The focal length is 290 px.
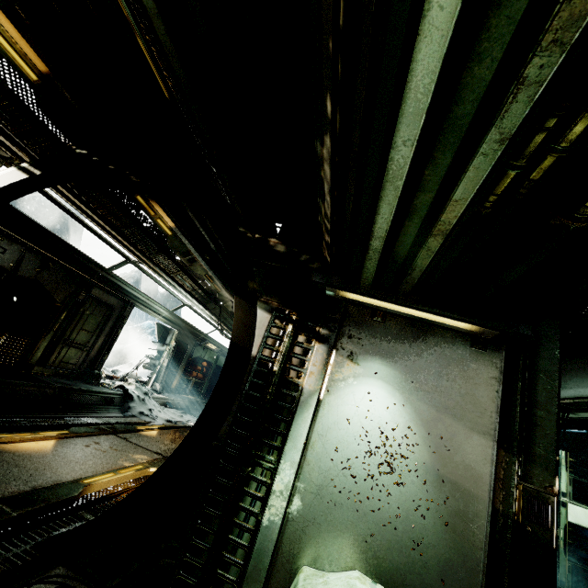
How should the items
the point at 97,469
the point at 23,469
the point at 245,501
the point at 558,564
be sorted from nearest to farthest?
the point at 245,501 < the point at 23,469 < the point at 97,469 < the point at 558,564

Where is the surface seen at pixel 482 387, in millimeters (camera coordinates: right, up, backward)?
(1791, -885, -2789)

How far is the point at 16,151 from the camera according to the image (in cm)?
463

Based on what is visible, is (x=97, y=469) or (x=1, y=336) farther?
(x=1, y=336)

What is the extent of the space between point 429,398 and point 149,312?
10612mm

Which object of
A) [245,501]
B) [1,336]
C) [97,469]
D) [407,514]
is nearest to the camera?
[407,514]

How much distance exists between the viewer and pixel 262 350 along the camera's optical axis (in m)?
3.16

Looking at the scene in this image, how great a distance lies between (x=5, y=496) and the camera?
3.23 m

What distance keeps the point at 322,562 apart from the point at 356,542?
321mm

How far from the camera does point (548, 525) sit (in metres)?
2.36

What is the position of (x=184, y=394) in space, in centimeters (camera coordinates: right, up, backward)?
(-572, -524, -1530)

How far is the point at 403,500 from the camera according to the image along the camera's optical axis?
2523mm

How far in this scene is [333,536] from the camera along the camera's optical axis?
97.7 inches

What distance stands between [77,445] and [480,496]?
6.25m

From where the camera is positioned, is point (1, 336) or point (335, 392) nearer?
point (335, 392)

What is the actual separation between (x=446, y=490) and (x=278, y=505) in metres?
1.45

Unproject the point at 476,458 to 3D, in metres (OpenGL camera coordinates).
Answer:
(1.60, -1.45, -2.58)

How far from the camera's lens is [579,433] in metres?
9.94

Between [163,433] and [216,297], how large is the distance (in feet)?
15.5

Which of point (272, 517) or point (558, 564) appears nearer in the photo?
point (272, 517)

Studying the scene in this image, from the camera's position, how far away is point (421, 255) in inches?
82.8

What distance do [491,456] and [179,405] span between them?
12777mm

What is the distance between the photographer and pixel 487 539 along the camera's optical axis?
93.1 inches
